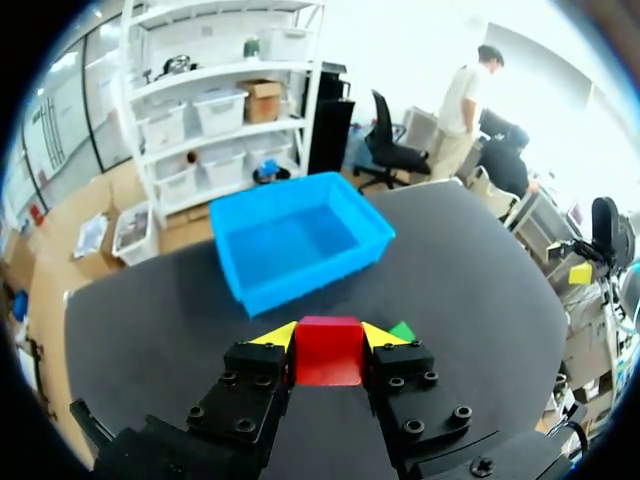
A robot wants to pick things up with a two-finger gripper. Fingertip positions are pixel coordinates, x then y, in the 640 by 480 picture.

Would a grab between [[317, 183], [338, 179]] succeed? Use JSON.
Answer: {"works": false, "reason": "slips"}

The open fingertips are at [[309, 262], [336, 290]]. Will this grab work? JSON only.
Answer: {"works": true}

